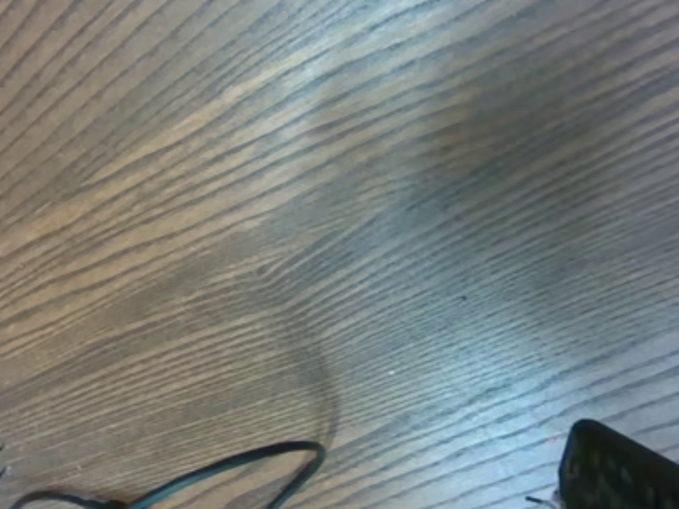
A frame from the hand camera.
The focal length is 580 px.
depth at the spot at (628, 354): 24.2 centimeters.
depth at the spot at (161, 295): 27.3 centimeters.
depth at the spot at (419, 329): 25.5 centimeters.
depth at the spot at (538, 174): 22.3 centimeters.
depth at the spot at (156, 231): 26.1 centimeters.
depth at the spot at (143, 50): 23.2 centimeters.
